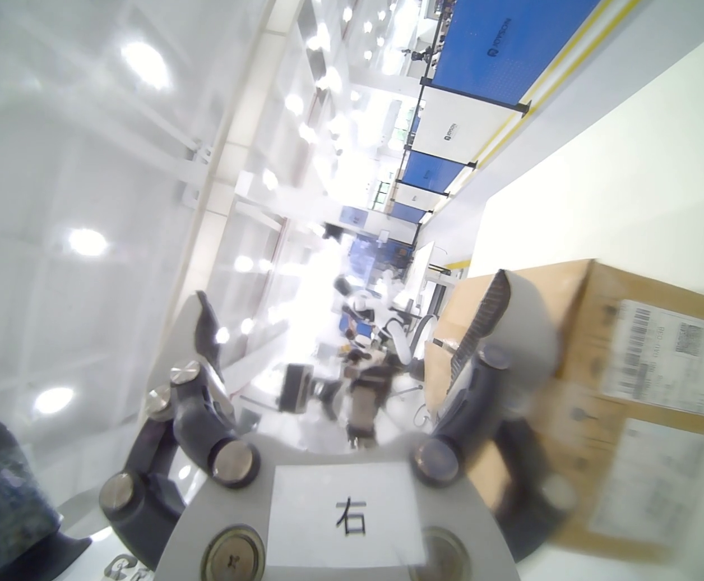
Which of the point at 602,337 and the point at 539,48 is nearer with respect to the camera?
the point at 602,337

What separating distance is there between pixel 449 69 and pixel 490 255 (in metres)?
2.81

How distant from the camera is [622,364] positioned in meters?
0.20

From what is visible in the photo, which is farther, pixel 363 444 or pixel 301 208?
pixel 301 208

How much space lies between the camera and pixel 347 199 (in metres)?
7.26

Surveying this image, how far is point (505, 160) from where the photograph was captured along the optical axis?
303.5cm

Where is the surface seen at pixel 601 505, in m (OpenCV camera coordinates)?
(0.191, 0.164, 0.194)

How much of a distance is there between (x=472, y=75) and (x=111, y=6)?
13.195ft

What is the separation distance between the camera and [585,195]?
0.45m

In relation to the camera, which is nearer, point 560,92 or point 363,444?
point 363,444

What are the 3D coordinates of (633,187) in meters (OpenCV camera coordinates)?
(0.391, -0.142, 0.351)

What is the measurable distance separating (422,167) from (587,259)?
4950mm

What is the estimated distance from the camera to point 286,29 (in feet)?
15.31

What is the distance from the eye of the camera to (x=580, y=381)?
8.09 inches

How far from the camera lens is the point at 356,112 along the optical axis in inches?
270.73

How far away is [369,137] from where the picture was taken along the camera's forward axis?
699.1 centimetres

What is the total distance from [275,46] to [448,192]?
169.97 inches
